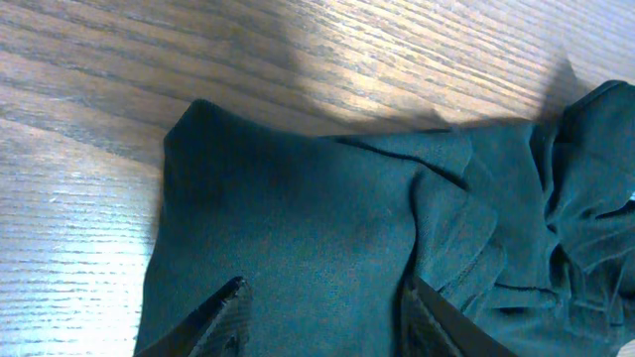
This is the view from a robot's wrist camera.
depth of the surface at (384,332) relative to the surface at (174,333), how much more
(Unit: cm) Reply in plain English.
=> The gap is 13.2cm.
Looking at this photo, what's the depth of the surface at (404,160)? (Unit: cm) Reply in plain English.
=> I'd say 18.9cm.
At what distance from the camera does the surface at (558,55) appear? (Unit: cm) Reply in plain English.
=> Approximately 25.2cm.
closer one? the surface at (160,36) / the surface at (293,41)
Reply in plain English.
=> The surface at (160,36) is closer.
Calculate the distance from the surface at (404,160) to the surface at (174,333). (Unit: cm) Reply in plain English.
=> Somewhere around 15.4cm.
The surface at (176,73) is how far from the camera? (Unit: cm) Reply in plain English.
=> 14.9cm, roughly.
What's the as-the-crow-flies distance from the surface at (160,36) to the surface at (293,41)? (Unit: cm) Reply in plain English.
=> Close to 6.4cm.
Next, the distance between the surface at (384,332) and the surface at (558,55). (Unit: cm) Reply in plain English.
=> About 25.0cm, straight-line.
